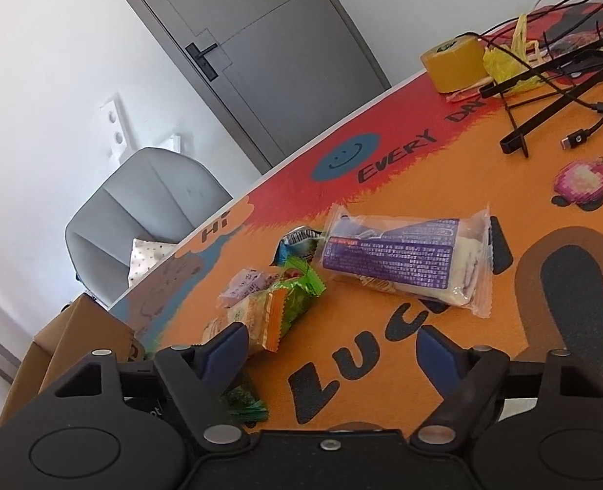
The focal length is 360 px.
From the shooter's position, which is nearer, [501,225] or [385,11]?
[501,225]

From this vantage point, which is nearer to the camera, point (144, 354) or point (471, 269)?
point (471, 269)

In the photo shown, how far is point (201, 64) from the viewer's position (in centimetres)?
163.7

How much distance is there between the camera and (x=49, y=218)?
184.8cm

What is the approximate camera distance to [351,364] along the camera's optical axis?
209 mm

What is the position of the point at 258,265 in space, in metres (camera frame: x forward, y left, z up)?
(0.364, 0.043, -0.020)

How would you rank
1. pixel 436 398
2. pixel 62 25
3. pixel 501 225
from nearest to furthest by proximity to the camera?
pixel 436 398, pixel 501 225, pixel 62 25

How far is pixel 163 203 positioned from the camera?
975 mm

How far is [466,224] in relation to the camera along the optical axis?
187 mm

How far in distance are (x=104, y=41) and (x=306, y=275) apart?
1.914m

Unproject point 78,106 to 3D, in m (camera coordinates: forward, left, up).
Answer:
(1.599, 1.218, 0.734)

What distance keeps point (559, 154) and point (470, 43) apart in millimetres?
215

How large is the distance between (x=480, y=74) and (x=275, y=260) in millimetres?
318

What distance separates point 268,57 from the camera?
168.0 cm

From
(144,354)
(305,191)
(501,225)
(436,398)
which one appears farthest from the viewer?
(305,191)

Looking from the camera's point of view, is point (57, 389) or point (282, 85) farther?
point (282, 85)

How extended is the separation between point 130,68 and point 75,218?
110.5 centimetres

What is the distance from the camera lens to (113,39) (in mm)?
1475

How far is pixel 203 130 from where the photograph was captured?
180.6 centimetres

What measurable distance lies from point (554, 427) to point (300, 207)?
363 millimetres

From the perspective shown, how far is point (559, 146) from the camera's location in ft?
0.720

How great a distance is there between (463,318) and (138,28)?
1.957 m

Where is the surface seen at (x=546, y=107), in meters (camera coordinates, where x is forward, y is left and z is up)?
(0.258, -0.219, 0.126)
